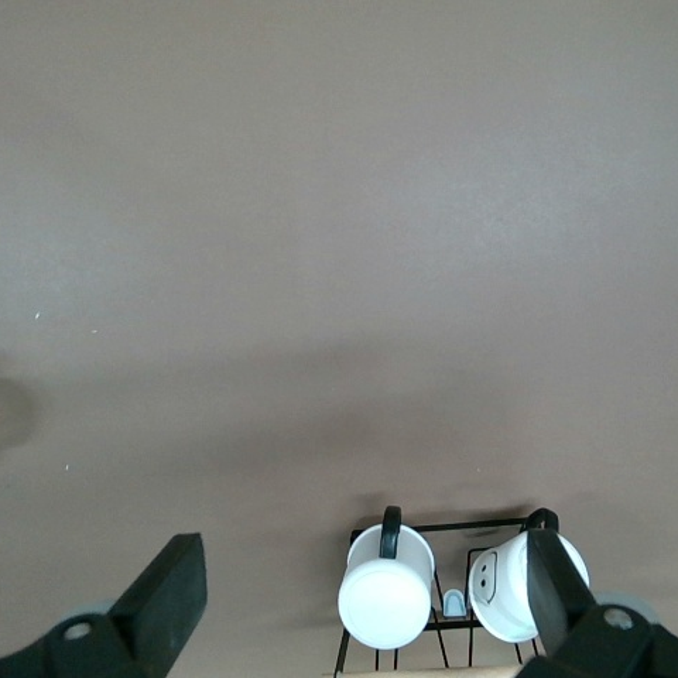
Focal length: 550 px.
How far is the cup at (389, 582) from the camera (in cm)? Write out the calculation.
Physical span: about 11.9 cm
Opposite edges: (373, 648), (403, 526)
Apparent span = sqrt((403 - 373)^2 + (648 - 526)^2) = 126 px
Depth = focal length * physical span / apparent span = 550 * 11.9 / 126 = 51.9 cm
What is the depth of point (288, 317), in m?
0.623
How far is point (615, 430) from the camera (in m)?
0.628
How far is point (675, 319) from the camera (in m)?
0.607
